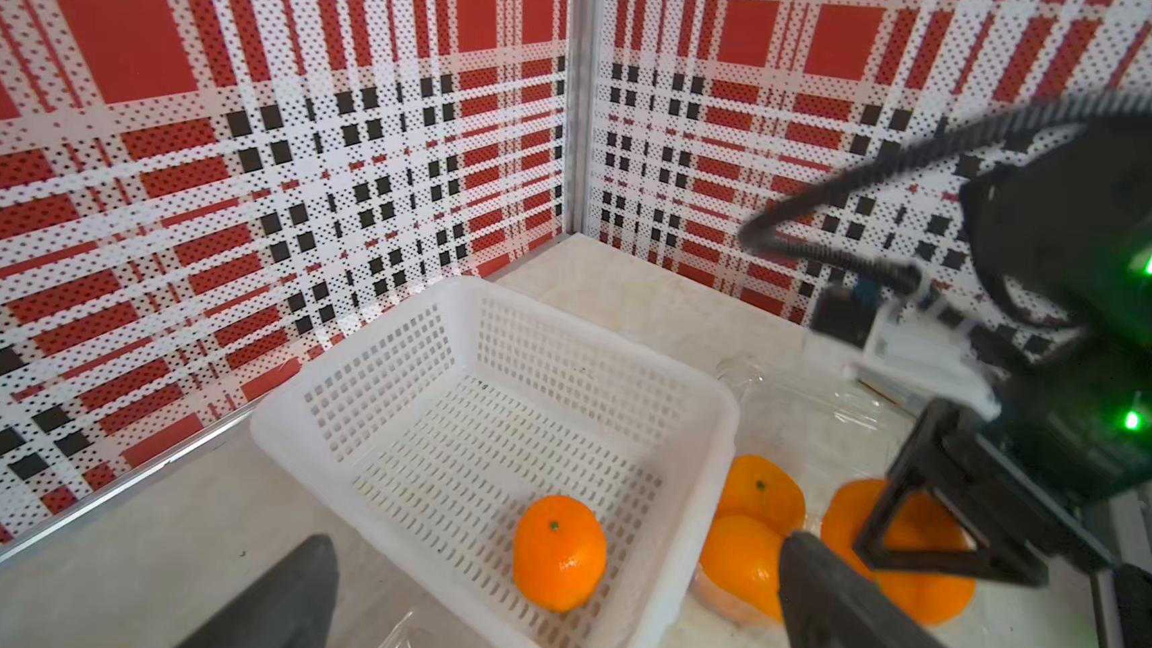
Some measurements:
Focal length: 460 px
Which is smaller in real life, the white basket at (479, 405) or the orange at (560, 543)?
The orange
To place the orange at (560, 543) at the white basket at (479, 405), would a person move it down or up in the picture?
Up
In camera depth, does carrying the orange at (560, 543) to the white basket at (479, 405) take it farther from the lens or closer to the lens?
Farther
